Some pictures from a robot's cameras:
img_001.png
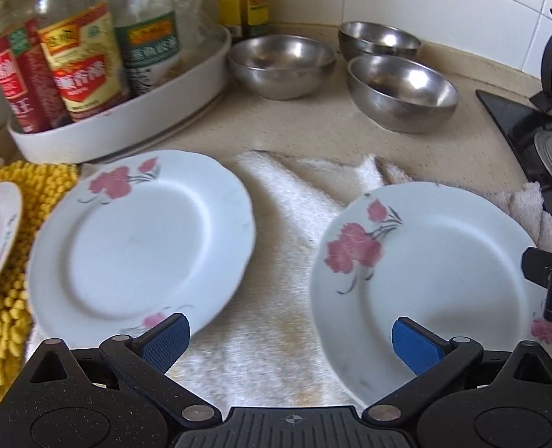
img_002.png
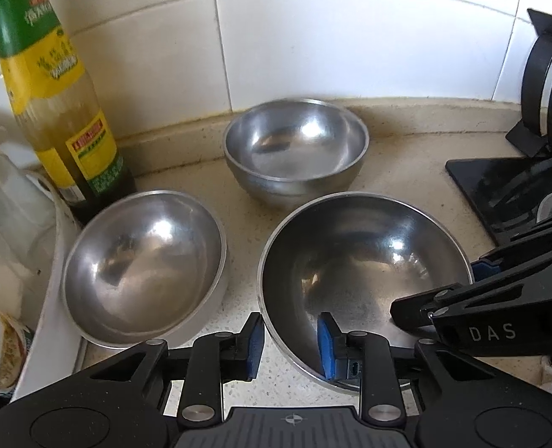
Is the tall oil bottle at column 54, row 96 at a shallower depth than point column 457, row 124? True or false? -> True.
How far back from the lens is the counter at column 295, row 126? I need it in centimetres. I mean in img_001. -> Somewhere near 29.9 centimeters.
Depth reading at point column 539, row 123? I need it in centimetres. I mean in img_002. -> About 26.4 centimeters from the camera.
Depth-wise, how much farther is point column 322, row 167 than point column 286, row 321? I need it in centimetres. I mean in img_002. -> by 10.8 centimeters
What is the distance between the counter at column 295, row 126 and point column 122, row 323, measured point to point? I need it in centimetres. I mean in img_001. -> About 23.0 centimeters, straight-line.
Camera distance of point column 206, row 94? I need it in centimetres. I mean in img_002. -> The depth is 27.5 centimeters.
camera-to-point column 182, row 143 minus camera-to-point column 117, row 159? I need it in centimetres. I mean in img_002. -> It's 4.3 centimeters farther away.
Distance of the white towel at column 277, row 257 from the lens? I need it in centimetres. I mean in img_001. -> It's 20.0 centimeters away.
